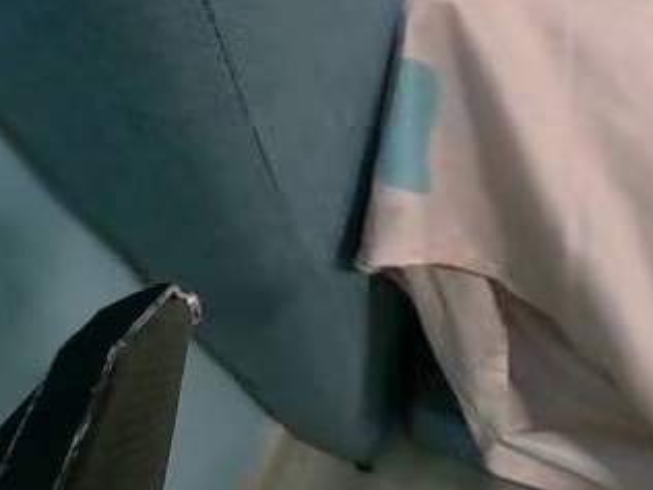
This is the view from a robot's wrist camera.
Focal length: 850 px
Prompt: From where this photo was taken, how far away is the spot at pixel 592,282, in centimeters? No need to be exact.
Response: The camera is 28 centimeters from the spot at pixel 592,282.

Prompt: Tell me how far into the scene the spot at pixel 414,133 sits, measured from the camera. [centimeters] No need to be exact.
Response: It's 28 centimeters away.

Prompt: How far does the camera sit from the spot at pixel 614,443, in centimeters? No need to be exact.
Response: 37 centimeters.

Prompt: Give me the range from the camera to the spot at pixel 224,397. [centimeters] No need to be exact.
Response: Depth: 59 centimeters.

